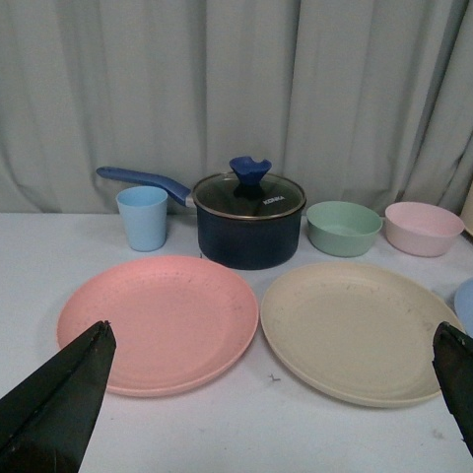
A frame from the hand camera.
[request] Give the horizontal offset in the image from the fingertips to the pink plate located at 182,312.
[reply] 6.7 centimetres left.
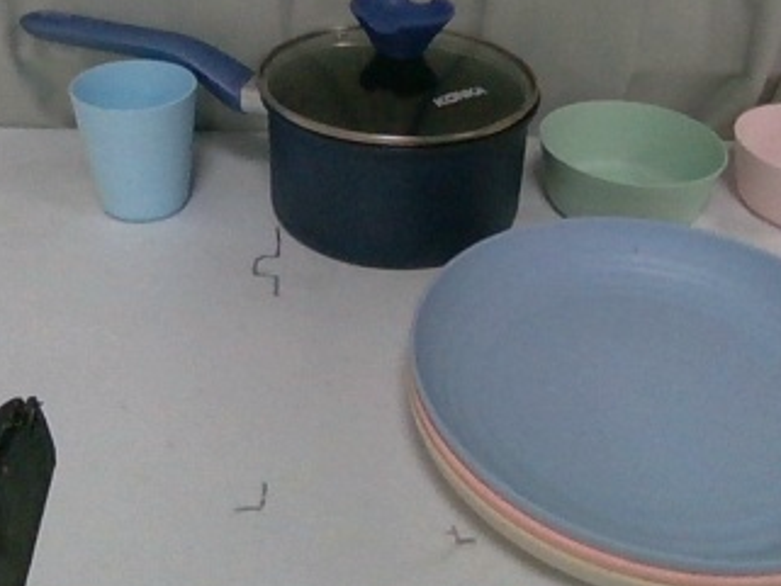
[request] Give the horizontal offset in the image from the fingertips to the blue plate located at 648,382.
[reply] 14.2 centimetres right.
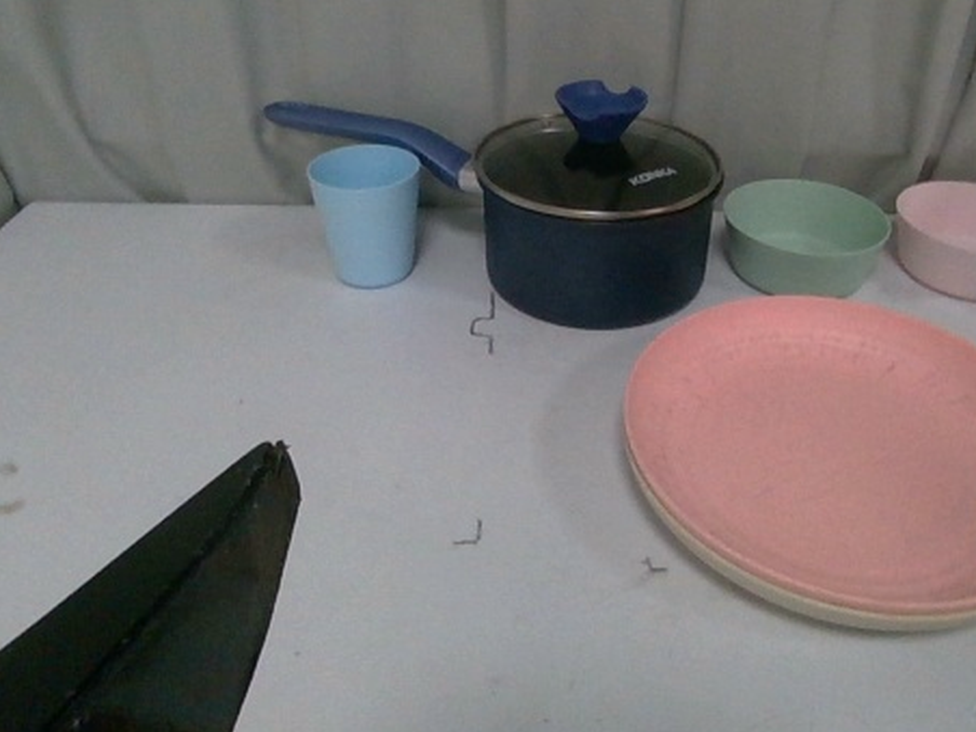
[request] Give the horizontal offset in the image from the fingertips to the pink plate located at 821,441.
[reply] 13.9 centimetres right.
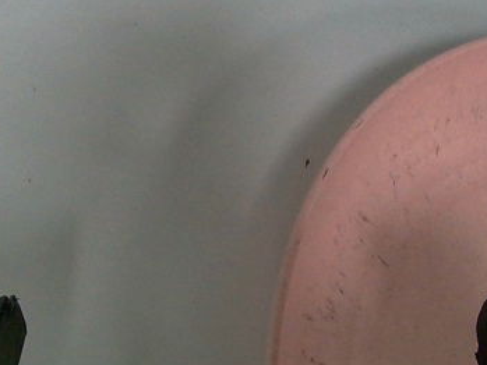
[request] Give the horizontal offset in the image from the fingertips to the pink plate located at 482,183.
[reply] 8.7 centimetres right.
